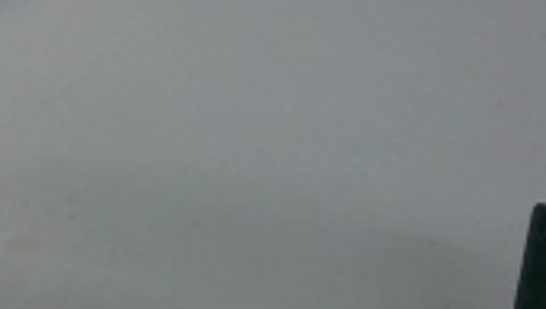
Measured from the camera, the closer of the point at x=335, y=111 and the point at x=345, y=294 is the point at x=345, y=294.
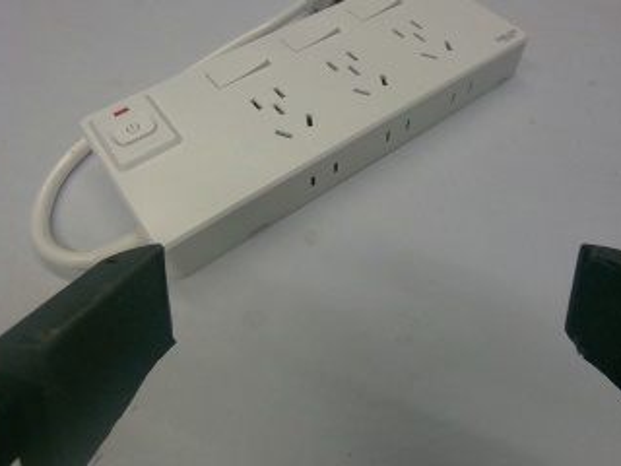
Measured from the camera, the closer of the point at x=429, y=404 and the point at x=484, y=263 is the point at x=429, y=404.
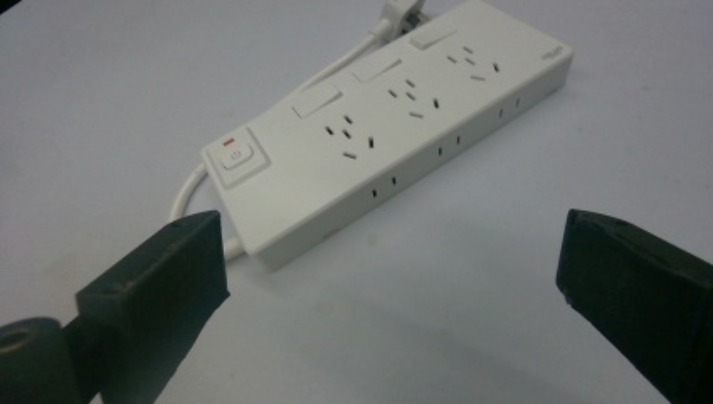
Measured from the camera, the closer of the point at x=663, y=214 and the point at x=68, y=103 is the point at x=663, y=214.
